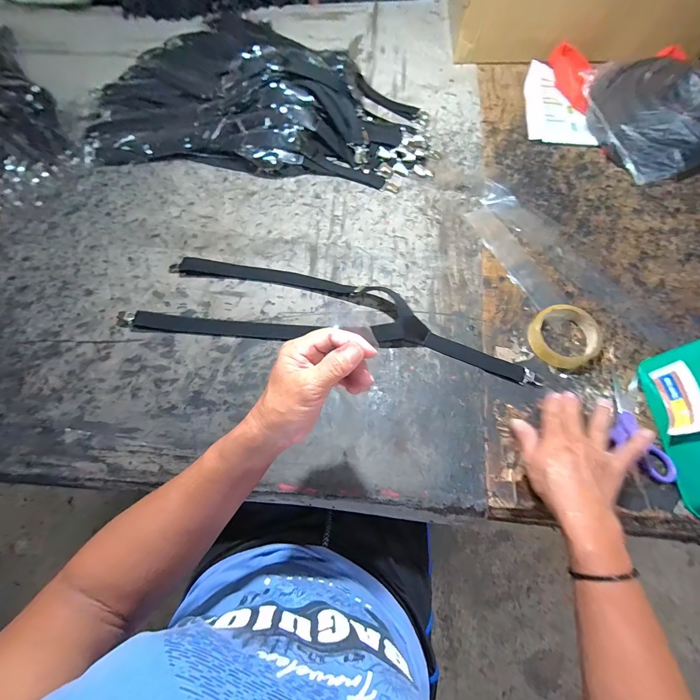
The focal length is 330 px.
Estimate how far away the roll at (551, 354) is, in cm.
48.8
